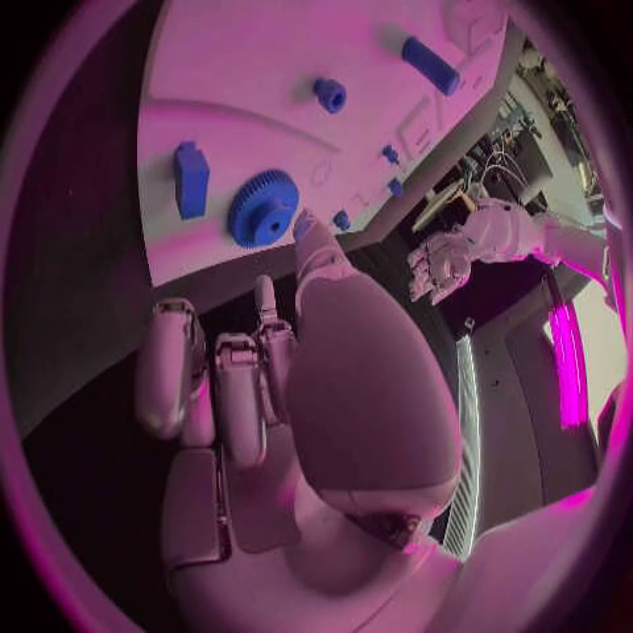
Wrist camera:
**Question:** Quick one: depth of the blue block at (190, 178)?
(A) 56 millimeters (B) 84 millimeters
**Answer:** (A)

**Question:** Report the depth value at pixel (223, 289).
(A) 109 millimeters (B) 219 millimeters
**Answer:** (B)

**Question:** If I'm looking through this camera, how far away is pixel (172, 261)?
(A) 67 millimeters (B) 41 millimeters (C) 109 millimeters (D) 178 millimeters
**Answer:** (C)

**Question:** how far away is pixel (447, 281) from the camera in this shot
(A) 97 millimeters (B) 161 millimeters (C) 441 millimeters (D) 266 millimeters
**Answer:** (D)

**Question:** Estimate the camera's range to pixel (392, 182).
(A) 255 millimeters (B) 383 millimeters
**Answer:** (A)

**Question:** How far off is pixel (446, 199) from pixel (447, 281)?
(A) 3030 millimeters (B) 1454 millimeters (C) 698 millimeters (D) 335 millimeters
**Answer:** (B)

